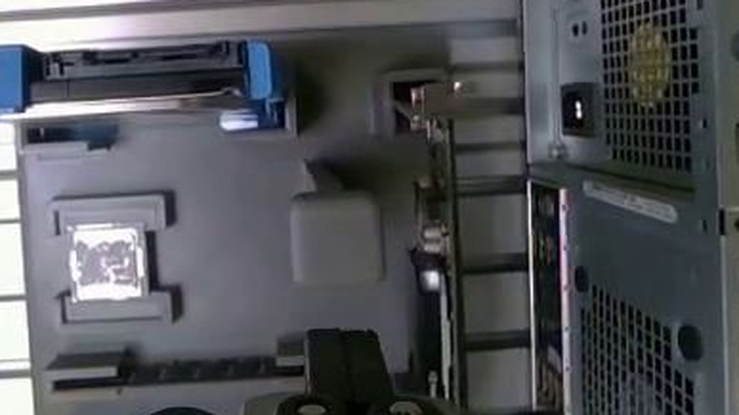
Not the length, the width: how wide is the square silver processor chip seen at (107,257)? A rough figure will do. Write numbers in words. Four centimetres
